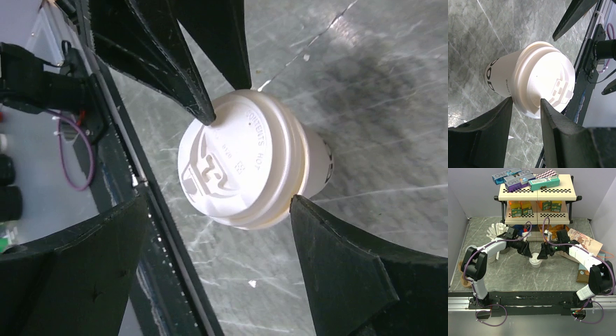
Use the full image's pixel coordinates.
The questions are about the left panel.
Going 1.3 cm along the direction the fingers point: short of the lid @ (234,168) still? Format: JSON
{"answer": true}
